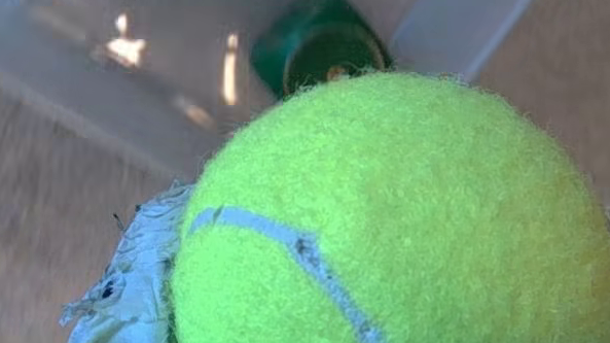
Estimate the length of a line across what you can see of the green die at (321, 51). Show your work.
True size ≈ 4.9 cm
Edges: (271, 91), (364, 18)
Size in the image = √((364 - 271)² + (91 - 18)²) = 118 px
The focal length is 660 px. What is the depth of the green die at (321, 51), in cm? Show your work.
Depth = focal length · true size / size in the image = 660 · 4.9 / 118 = 27.4 cm
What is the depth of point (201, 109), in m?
0.32
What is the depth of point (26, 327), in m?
0.35
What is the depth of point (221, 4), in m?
0.31
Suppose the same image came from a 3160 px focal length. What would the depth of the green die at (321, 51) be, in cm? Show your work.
Depth = focal length · true size / size in the image = 3160 · 4.9 / 118 = 131.2 cm
